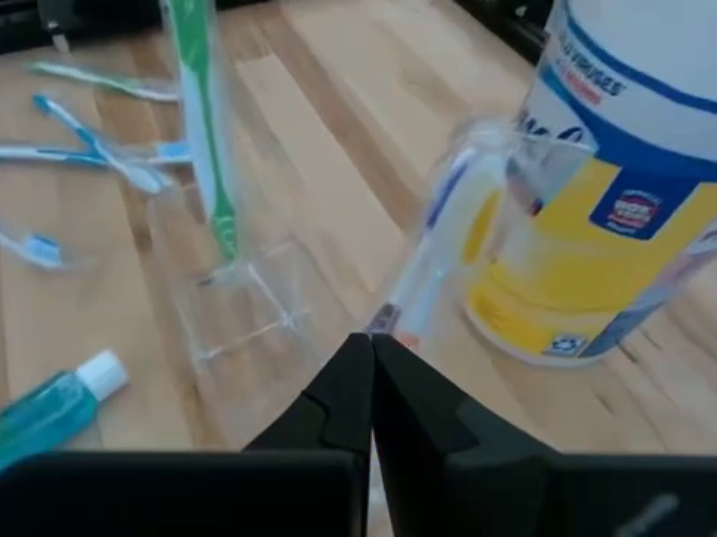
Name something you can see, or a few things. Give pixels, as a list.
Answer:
- wrapped blue-white toothbrush (435, 261)

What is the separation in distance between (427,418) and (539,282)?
190mm

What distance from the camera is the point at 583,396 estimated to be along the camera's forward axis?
287 millimetres

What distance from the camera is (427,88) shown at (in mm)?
456

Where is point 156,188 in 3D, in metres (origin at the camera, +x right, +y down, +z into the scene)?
(-0.152, -0.060, 0.355)

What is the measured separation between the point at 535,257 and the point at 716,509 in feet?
0.669

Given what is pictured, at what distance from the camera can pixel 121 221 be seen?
1.098 ft

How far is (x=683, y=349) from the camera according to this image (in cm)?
31.1

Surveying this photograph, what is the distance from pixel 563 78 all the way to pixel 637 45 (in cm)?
3.0

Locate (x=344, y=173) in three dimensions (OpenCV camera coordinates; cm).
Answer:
(-1.2, -7.4, 38.1)

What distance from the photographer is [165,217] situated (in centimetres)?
34.1

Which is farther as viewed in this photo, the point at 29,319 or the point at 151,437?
the point at 29,319

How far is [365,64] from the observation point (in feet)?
1.546

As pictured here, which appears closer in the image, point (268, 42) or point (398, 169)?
point (398, 169)

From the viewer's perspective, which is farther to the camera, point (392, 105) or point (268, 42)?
point (268, 42)

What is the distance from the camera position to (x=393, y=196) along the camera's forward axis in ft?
1.215

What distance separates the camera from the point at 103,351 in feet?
0.906

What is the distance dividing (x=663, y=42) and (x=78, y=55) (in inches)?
19.21
